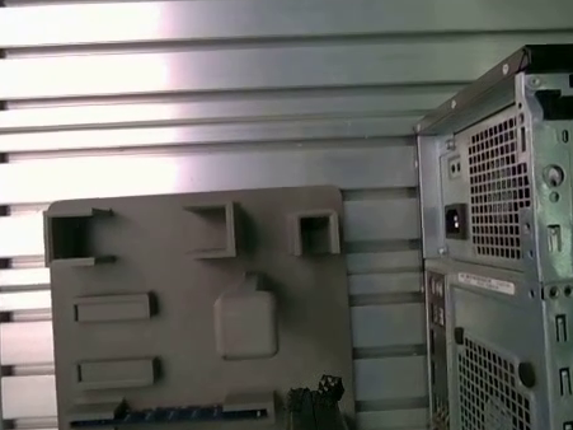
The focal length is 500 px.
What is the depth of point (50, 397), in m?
0.372
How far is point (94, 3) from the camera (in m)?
0.384
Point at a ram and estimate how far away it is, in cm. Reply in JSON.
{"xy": [169, 415], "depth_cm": 35.3}
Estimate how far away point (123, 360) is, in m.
0.360
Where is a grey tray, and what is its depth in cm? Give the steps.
Position in the image: (131, 260)
Edge pixels: (54, 345), (350, 326)
Apparent size = √((350 - 54)² + (345 - 326)²) = 297 px
Physical size ≈ 21.9 cm
Distance from the camera = focal length × physical size / apparent size = 500 × 21.9 / 297 = 36.9 cm
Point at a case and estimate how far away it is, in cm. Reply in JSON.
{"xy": [498, 285], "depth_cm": 24.9}
